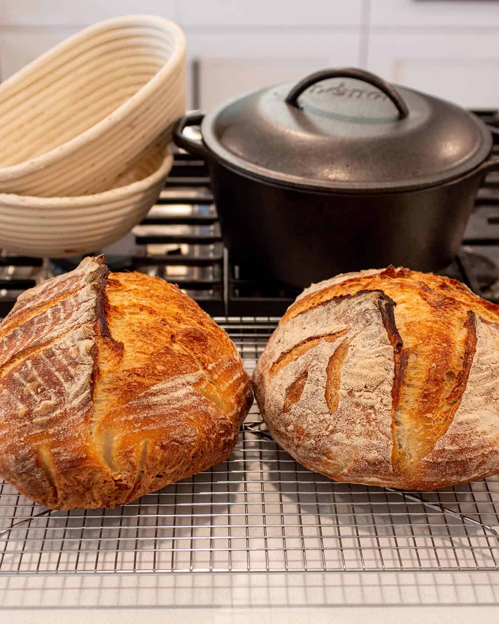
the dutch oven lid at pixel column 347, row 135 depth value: 94.0 cm
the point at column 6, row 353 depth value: 80.8 cm
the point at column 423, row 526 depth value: 78.9 cm
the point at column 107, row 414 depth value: 77.3 cm
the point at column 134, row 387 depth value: 78.4 cm
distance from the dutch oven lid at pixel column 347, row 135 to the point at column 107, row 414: 34.7 cm
